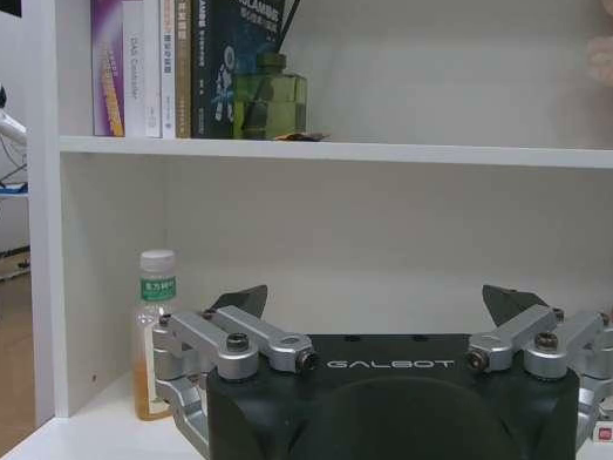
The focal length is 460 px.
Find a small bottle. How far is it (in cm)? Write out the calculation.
Location: (156, 263)
Opposite edges: (147, 419), (159, 250)
Size in the image = sqrt((159 - 147)**2 + (419 - 250)**2) = 169 px
Physical size ~ 20.7 cm
Depth = focal length * physical size / size in the image = 460 * 20.7 / 169 = 56.3 cm
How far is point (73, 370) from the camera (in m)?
0.568
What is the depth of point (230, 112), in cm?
61.3
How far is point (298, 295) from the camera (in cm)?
76.5
